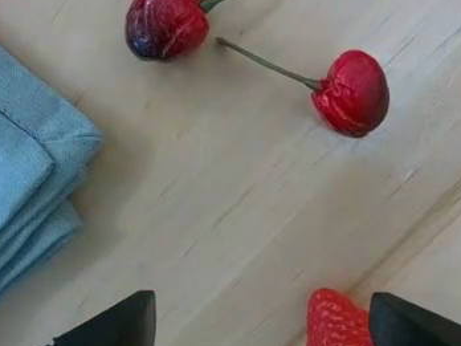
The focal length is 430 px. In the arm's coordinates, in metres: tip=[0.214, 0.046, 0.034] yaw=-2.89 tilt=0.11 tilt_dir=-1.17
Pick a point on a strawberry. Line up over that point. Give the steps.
Strawberry: pixel (334, 342)
Spot straight below the gripper: (257, 264)
Error right in the picture ≈ 0.022 m
Error up in the picture ≈ -0.018 m
Picture right, in the arm's axes = (cos(yaw), sin(yaw)) = (cos(-2.89), sin(-2.89)) = (-0.969, -0.249)
Picture up, in the arm's axes = (-sin(yaw), cos(yaw)) = (0.249, -0.969)
Move = error right × picture right + error up × picture up = 0.022 × (-0.969, -0.249) + (-0.018) × (0.249, -0.969) = (-0.026, 0.012) m
Goal = tip + move = (0.214, 0.046) + (-0.026, 0.012) = (0.188, 0.058) m
Length of the move = √((-0.026)² + 0.012²) = 0.029 m
Lined up already (within 0.02 m)? 0.029 ≥ 0.02, so no
